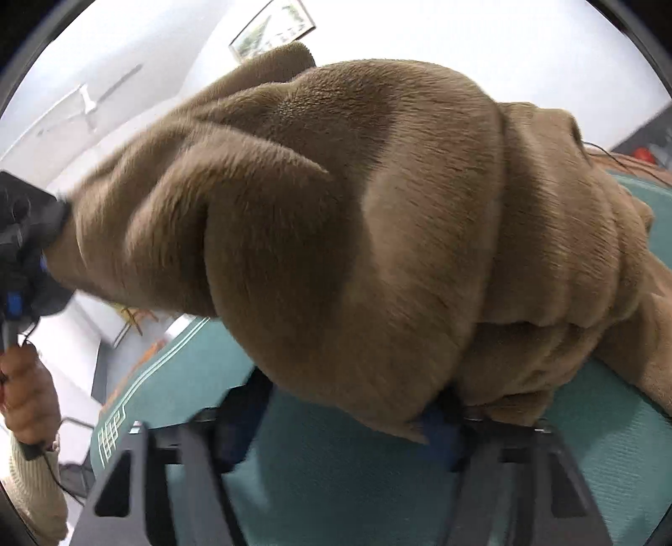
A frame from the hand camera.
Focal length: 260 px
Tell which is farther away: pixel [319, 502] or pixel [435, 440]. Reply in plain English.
Pixel [319, 502] lies farther out.
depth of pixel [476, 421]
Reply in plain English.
It's 75 millimeters away.
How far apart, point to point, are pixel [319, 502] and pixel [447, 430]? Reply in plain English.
It comes to 106 millimeters.
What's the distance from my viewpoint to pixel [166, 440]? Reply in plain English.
67 millimeters from the camera.
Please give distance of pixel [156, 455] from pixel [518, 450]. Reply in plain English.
~123 millimeters
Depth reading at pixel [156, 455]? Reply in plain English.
Roughly 61 millimeters from the viewpoint.
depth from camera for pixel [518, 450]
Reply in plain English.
59 millimeters from the camera.
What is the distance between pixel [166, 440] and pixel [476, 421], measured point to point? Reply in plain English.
roughly 111 millimeters
